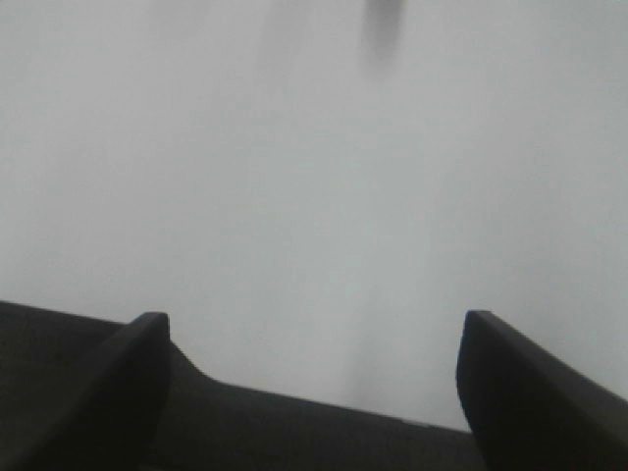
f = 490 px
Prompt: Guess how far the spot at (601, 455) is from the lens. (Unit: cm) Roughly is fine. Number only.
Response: 7

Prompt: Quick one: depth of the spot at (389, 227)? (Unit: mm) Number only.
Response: 350

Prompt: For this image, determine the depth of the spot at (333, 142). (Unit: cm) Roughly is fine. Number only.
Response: 37

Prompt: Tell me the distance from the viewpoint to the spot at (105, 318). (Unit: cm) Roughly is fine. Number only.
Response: 33

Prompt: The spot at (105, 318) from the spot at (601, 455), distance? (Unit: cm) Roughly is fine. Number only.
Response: 32

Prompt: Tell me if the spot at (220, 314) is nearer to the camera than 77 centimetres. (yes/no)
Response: yes

